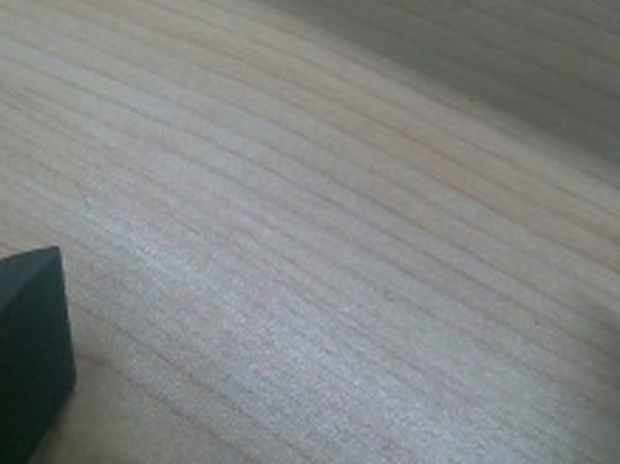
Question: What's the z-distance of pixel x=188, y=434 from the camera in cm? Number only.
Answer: 12.2

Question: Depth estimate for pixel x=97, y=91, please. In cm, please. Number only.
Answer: 16.3

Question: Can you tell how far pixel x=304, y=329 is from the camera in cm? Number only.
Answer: 13.3

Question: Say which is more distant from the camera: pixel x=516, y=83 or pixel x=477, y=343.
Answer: pixel x=516, y=83

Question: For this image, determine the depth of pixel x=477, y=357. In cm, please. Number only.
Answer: 13.1

